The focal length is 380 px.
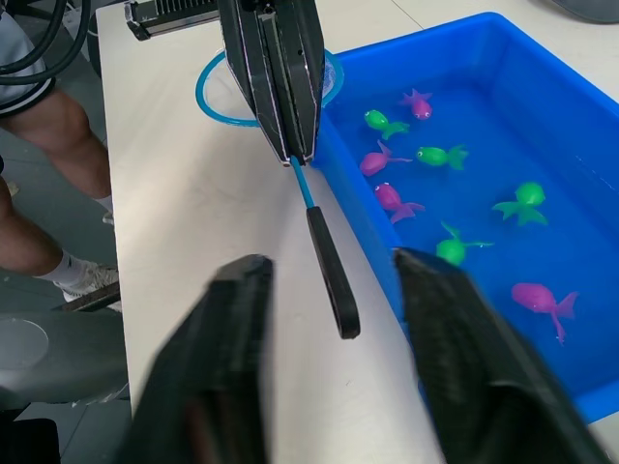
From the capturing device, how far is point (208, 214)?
32.6cm

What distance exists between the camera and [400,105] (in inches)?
13.61

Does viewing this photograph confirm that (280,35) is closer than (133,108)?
Yes

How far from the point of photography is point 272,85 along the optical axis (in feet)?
0.400

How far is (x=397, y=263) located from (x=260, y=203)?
24.3 centimetres

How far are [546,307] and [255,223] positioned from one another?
8.41 inches

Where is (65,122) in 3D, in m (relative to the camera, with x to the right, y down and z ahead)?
(-0.546, -0.240, 0.840)

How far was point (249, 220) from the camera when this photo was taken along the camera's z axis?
318mm

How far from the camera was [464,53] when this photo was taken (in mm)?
331

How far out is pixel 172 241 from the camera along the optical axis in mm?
313

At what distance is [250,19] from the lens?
0.120 meters

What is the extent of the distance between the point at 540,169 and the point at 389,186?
12.7cm

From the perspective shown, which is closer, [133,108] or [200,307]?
[200,307]

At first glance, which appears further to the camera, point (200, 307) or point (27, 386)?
point (27, 386)

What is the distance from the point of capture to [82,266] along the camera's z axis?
3.114ft

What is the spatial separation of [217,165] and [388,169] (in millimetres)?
158

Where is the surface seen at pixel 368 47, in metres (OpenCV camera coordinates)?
(0.048, -0.146, 0.303)

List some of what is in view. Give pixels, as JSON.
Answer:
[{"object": "net", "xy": [327, 265]}]
